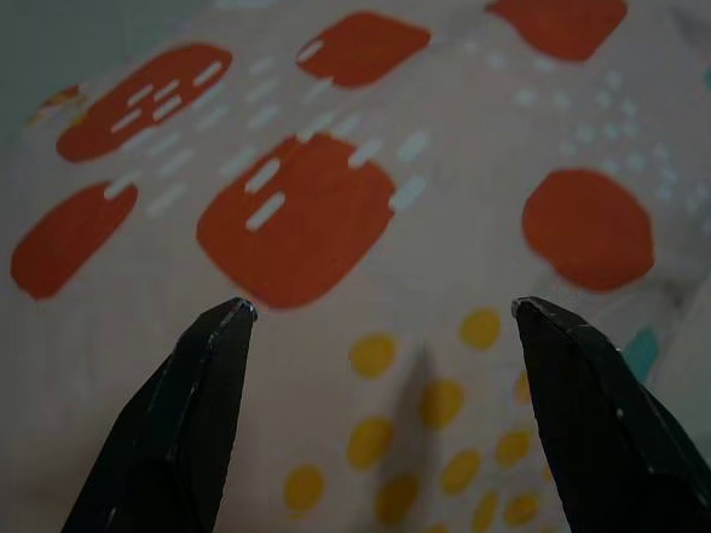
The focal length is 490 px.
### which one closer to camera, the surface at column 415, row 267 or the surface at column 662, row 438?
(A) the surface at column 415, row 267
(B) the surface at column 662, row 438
(B) the surface at column 662, row 438

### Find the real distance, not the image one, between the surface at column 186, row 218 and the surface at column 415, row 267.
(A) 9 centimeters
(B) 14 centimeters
(A) 9 centimeters

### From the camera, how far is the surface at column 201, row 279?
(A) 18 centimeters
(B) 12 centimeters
(A) 18 centimeters

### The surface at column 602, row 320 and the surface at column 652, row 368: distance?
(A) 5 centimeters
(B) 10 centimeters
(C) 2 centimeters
(A) 5 centimeters

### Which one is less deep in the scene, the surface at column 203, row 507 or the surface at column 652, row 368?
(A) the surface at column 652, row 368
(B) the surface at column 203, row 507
(B) the surface at column 203, row 507

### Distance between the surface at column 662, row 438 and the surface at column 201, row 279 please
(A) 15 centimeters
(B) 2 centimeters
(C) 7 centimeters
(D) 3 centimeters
(A) 15 centimeters

